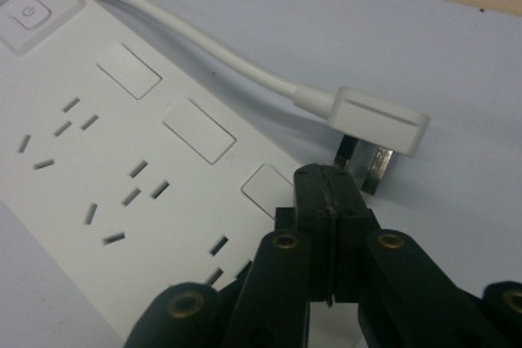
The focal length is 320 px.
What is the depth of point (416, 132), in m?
0.109
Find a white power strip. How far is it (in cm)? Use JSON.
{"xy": [141, 180], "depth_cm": 11.7}
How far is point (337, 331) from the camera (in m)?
0.083
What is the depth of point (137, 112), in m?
0.127
